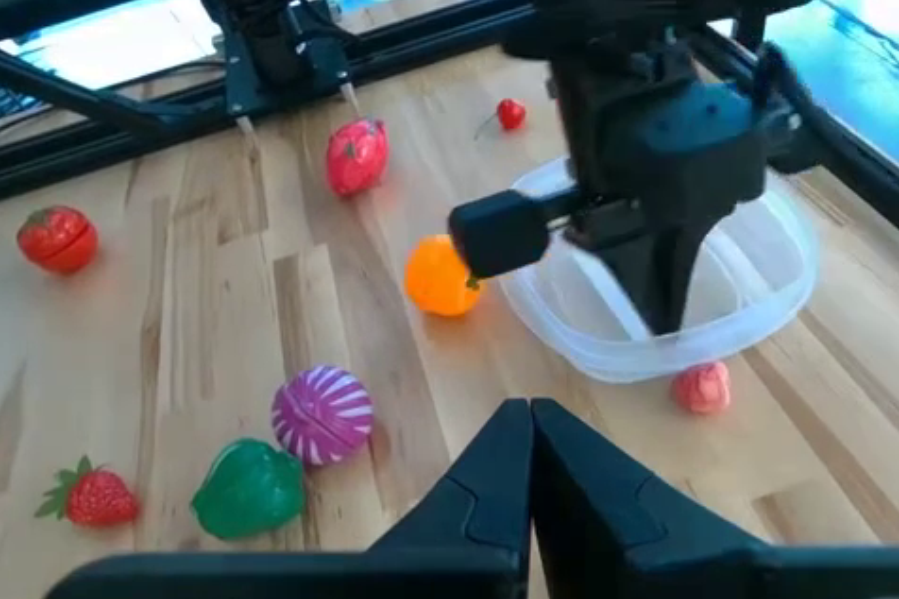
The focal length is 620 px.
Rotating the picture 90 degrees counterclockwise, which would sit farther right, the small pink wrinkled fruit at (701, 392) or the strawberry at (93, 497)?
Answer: The strawberry.
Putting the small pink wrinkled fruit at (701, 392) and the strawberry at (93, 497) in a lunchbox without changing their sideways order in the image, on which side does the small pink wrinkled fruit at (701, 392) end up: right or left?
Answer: Right.
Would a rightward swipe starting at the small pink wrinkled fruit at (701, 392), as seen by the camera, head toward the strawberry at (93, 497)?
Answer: No.
